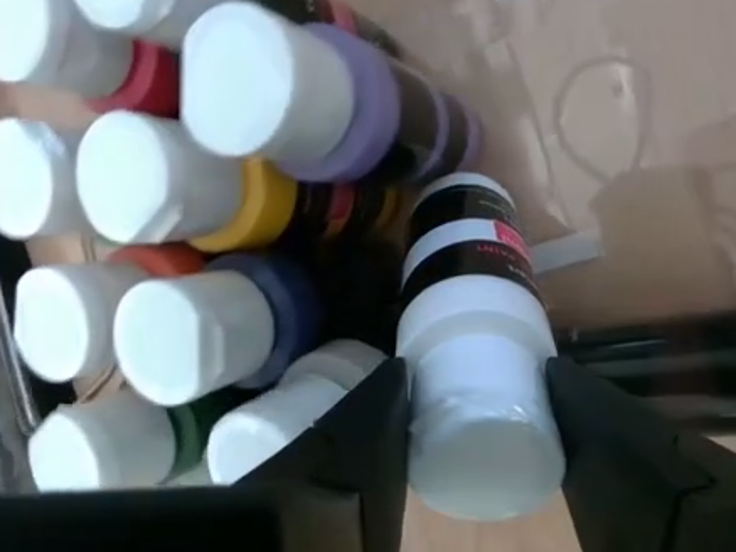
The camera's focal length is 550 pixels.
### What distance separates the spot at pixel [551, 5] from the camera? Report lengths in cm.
I'd say 16.3 cm.

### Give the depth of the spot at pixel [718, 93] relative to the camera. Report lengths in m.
Maybe 0.144 m.

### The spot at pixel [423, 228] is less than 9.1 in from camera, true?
Yes

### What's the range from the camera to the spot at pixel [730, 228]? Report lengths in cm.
The depth is 14.6 cm.

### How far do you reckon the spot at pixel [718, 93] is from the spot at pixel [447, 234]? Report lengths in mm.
Around 91 mm, point to point.

